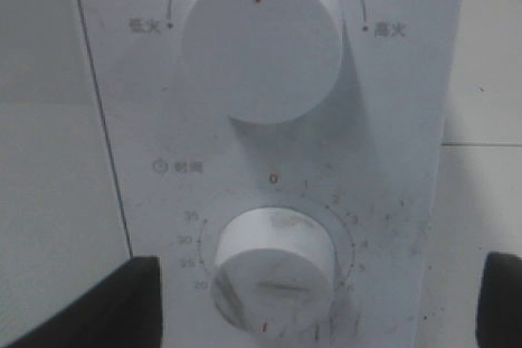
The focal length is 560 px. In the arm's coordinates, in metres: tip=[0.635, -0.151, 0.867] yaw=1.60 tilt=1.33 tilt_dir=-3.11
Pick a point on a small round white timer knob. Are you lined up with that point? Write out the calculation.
Small round white timer knob: pixel (275, 261)
Where the gripper would land if lowered vertically: below the image
Gap right in the image: about -0.011 m
Gap up in the image: about 0.029 m
Image right, in the arm's axes = (cos(yaw), sin(yaw)) = (cos(1.60), sin(1.60)) = (-0.029, 1.000)
Image up, in the arm's axes = (-sin(yaw), cos(yaw)) = (-1.000, -0.029)
Move = gap right * image right + gap up * image up = -0.011 * (-0.029, 1.000) + 0.029 * (-1.000, -0.029) = (-0.029, -0.012) m
Goal = tip + move = (0.635, -0.151) + (-0.029, -0.012) = (0.606, -0.163) m
Distance to move = sqrt((-0.029)^2 + (-0.012)^2) = 0.031 m
Lined up (within 0.02 m)? 0.031 >= 0.02, so no
